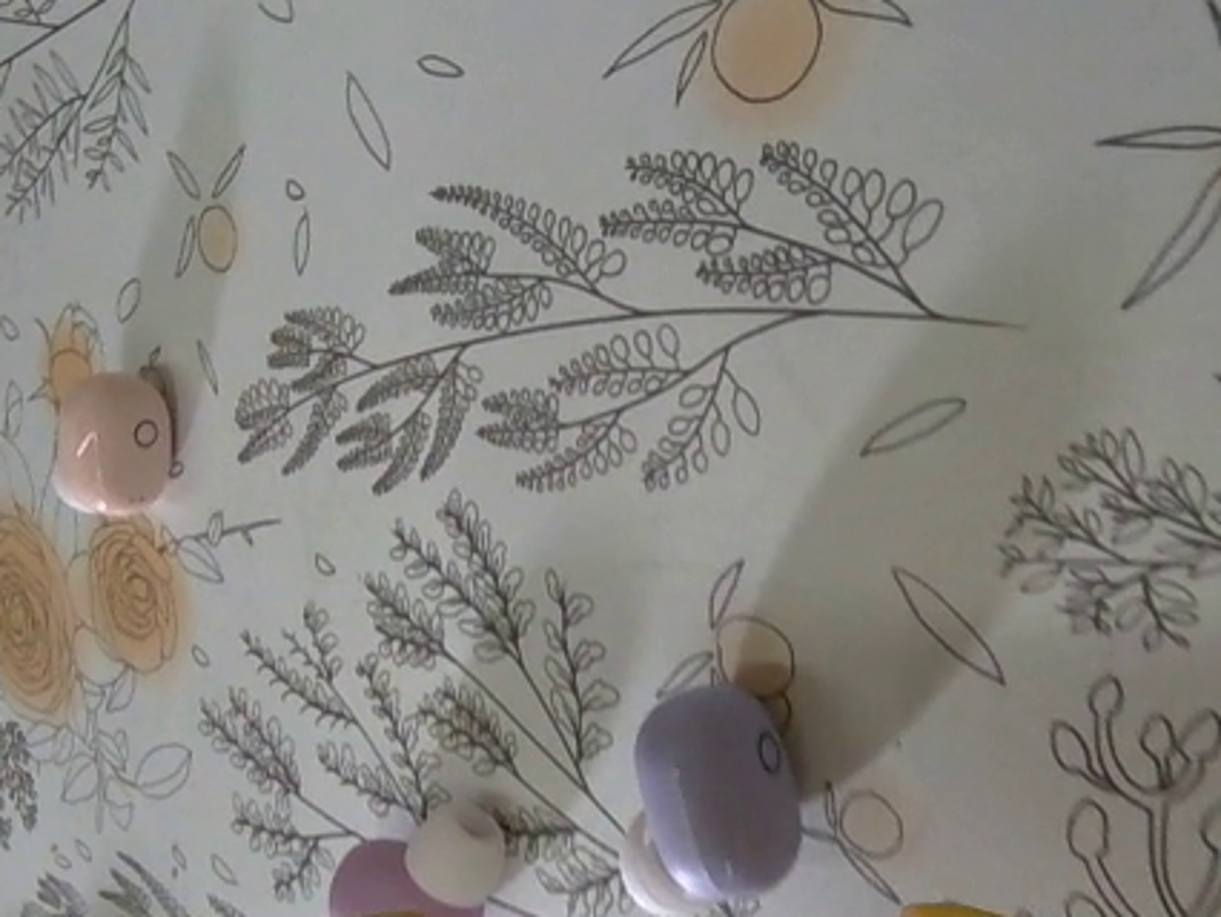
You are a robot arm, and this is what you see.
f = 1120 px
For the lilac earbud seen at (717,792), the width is 1.5 cm.
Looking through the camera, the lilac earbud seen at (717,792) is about 10.8 cm away.
